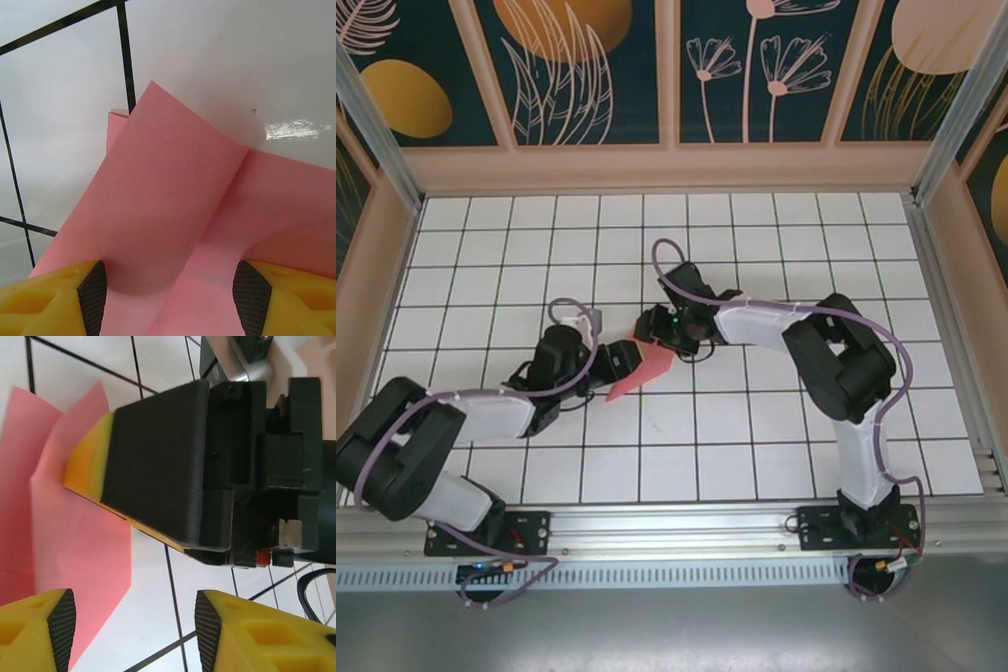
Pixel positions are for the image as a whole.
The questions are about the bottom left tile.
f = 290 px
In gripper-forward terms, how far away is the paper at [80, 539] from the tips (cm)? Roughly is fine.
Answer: approx. 7cm
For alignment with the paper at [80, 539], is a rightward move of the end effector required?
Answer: no
